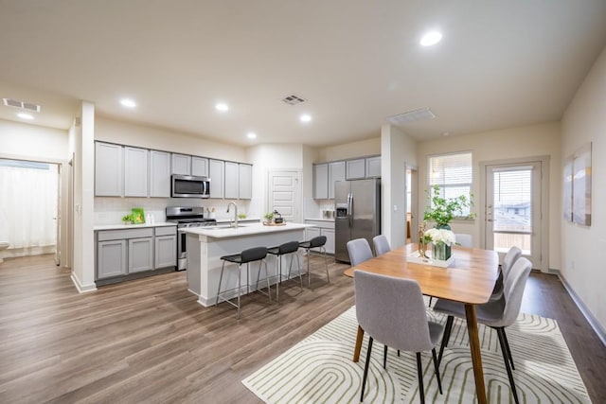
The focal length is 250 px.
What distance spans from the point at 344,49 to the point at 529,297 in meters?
4.01

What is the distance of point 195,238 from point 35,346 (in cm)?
168

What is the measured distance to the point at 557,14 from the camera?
1.96 m

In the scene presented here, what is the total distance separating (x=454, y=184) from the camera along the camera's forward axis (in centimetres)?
544

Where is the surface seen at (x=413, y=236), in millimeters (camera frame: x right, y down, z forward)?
(2923, 903, 6645)

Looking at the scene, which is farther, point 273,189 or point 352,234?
point 273,189

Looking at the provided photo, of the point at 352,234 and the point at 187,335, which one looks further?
the point at 352,234

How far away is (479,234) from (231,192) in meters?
5.45

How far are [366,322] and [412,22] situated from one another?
233cm

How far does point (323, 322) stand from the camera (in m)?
2.73

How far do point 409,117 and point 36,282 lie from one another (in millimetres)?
6566

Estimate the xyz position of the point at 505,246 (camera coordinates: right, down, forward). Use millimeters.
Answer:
(4012, 883, 4977)

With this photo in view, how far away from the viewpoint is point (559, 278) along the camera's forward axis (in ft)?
13.9

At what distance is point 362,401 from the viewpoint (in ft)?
5.34

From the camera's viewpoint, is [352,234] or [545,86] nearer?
[545,86]

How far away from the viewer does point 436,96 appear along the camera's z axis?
3.43 metres

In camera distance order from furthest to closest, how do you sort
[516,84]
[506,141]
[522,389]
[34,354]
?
[506,141] → [516,84] → [34,354] → [522,389]

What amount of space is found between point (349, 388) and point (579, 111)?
431 cm

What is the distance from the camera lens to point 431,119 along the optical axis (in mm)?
4352

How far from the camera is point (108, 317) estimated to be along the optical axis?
9.22 feet

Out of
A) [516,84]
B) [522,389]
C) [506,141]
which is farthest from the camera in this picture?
[506,141]

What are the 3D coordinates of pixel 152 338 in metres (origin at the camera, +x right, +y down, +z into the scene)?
(-1.43, 1.30, 2.39)

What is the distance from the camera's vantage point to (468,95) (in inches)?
134
